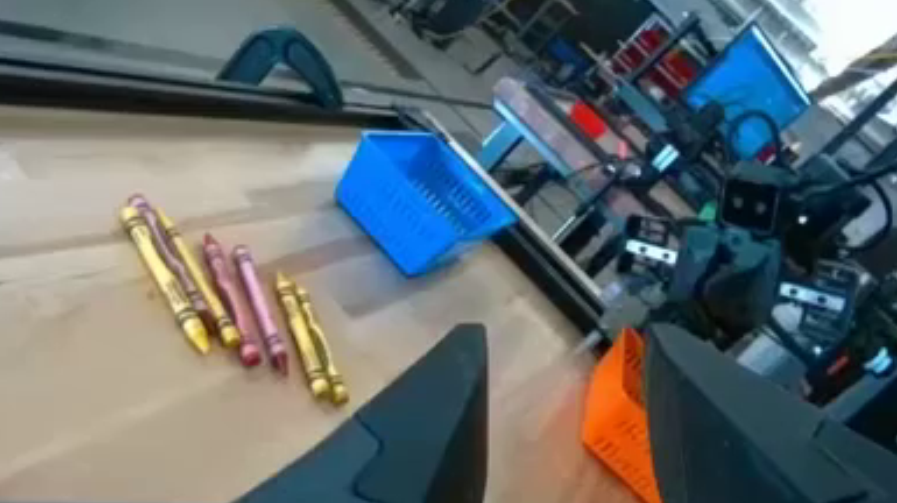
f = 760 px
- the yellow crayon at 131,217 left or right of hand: left
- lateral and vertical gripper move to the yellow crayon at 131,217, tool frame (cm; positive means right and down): [-19.9, 6.6]
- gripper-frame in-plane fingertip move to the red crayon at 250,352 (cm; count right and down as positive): [-13.5, 12.4]
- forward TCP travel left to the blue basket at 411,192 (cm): 42.8
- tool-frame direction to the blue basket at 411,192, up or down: down
